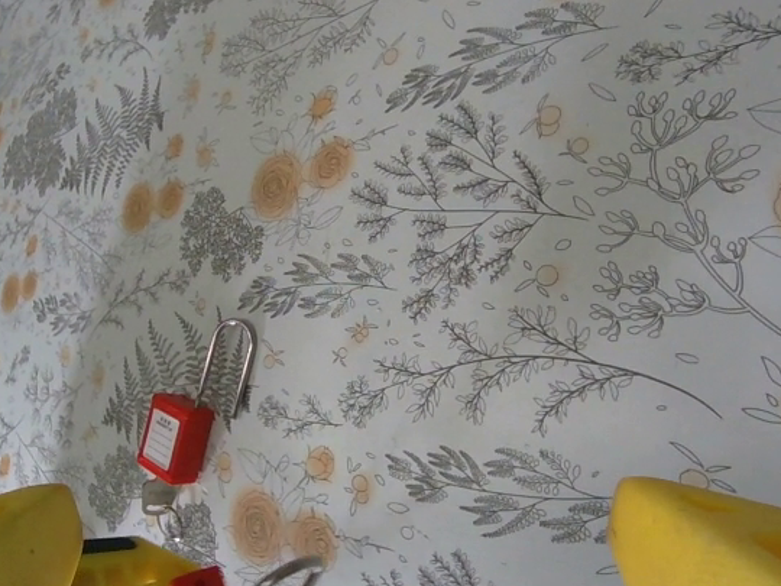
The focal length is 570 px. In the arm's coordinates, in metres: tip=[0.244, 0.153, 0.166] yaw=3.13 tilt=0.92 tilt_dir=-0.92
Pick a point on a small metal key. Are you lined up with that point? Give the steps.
Small metal key: pixel (162, 498)
Spot straight below the gripper: (598, 463)
Error right in the picture ≈ -0.255 m
Error up in the picture ≈ -0.026 m
Picture right, in the arm's axes = (cos(yaw), sin(yaw)) = (cos(3.13), sin(3.13)) = (-1.000, 0.012)
Picture up, in the arm's axes = (-sin(yaw), cos(yaw)) = (-0.012, -1.000)
Move = error right × picture right + error up × picture up = -0.255 × (-1.000, 0.012) + (-0.026) × (-0.012, -1.000) = (0.255, 0.023) m
Target = tip + move = (0.244, 0.153) + (0.255, 0.023) = (0.499, 0.176) m
Distance to move = √(0.255² + 0.023²) = 0.256 m
Lined up (within 0.02 m)? 0.256 ≥ 0.02, so no
